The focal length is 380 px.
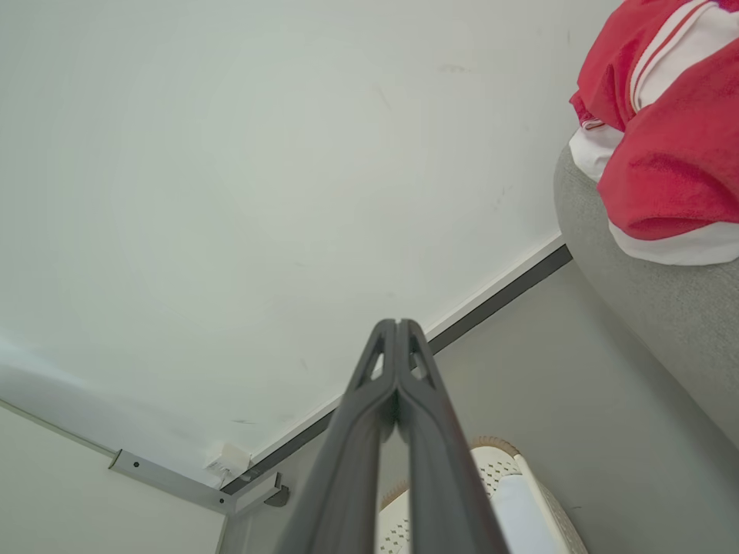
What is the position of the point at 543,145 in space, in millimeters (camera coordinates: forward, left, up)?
(635, -297, 227)

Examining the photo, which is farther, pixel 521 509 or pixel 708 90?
pixel 521 509

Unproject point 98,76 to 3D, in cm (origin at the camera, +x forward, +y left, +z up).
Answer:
(59.9, 40.3, 29.8)

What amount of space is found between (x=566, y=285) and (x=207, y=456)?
1.051 meters

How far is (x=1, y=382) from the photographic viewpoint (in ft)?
3.041

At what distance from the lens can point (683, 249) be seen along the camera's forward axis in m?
0.214

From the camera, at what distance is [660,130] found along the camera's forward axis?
19.3 cm

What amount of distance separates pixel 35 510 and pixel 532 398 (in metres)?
0.937

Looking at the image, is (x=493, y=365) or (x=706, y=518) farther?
(x=493, y=365)

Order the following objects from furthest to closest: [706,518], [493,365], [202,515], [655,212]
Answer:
[202,515] → [493,365] → [706,518] → [655,212]

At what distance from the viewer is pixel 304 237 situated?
72.9cm

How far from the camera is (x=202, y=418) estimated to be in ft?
3.232

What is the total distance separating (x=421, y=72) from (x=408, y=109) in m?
0.055

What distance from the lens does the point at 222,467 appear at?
101.8 centimetres

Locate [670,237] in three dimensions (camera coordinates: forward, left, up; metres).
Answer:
(0.209, -0.180, 0.025)

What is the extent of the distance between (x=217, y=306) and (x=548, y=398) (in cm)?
66.7

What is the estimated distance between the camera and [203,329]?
840mm

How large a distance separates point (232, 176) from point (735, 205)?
2.190 ft

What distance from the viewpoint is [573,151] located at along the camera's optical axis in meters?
0.325

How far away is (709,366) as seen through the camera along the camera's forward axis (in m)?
0.222

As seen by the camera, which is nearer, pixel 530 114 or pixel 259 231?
pixel 530 114

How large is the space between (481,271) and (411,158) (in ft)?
0.885

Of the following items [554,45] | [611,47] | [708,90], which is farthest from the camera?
[554,45]
